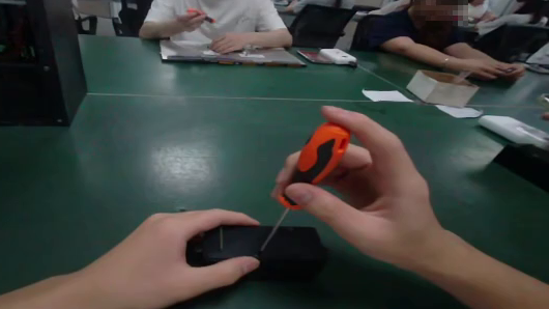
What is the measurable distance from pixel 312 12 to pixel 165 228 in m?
2.834

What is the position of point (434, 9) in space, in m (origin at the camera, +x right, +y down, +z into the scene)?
(0.617, -0.764, 1.340)

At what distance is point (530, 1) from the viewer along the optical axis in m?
2.990

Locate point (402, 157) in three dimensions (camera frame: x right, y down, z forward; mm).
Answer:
(71, 2, 198)

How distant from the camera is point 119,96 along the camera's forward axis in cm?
54.5

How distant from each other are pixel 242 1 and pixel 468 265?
1.272 m

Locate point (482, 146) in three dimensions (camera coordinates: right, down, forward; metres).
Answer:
(0.380, -0.022, 0.670)

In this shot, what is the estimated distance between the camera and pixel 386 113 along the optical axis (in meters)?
0.724

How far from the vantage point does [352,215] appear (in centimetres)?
21.0

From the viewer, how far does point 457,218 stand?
46.9 centimetres

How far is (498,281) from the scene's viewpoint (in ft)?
0.810

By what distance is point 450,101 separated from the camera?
0.846 m

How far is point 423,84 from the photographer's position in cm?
84.6

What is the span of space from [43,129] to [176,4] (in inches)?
36.29

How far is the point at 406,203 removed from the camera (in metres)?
0.207
